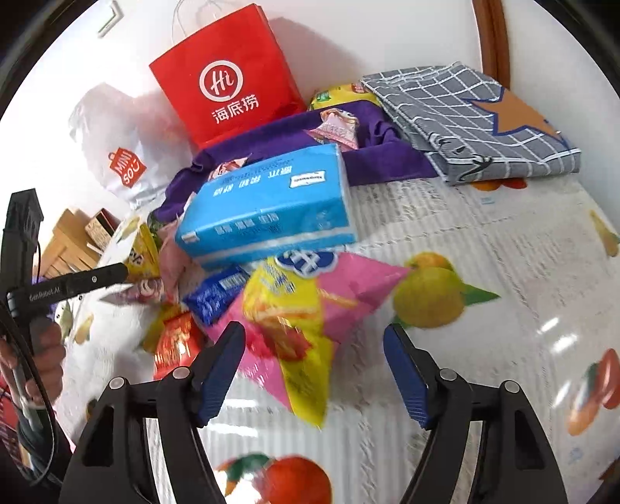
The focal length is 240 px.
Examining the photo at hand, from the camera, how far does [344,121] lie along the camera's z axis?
260 millimetres

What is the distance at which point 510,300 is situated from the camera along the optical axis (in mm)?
123

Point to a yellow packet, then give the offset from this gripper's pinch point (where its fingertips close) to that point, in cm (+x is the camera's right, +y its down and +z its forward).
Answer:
(341, 93), offset (4.8, -35.6, 23.4)

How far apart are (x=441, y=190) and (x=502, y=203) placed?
6.5cm

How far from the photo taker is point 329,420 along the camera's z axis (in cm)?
11.8

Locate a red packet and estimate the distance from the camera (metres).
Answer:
(174, 341), 0.151 metres

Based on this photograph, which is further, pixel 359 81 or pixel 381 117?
pixel 359 81

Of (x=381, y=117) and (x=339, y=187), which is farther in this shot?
(x=381, y=117)

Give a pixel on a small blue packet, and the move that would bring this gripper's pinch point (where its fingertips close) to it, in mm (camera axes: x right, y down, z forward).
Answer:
(217,295), offset (-78, -12, 48)

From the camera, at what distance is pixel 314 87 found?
413 millimetres

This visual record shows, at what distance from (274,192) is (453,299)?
0.150 metres

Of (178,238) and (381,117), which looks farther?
(381,117)

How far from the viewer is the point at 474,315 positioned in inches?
5.05

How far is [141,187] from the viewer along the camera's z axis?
41.6 centimetres

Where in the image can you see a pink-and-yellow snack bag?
[310, 322]

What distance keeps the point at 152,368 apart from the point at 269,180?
0.201m

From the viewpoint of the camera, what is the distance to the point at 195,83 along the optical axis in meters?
0.298

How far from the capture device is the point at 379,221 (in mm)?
204

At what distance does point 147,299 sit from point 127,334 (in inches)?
2.47

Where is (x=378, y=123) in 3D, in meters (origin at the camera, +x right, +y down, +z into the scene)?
(0.077, -0.171, 0.248)

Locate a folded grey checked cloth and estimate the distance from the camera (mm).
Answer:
(473,120), 237 mm

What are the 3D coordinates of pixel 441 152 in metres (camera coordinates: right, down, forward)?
(0.119, -0.105, 0.185)
